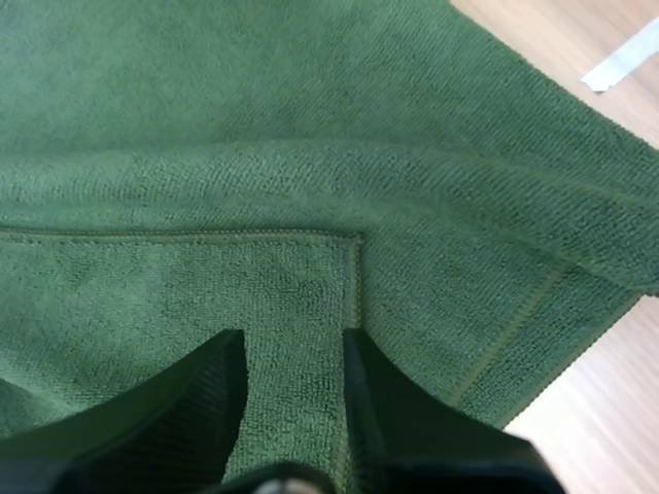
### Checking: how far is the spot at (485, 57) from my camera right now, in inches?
7 inches

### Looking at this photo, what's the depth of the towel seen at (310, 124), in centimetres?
19 centimetres

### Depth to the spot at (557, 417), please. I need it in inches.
7 inches

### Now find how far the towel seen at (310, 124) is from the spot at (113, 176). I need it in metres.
0.10 metres

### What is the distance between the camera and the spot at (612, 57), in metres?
0.18 metres

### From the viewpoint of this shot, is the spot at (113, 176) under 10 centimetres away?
No

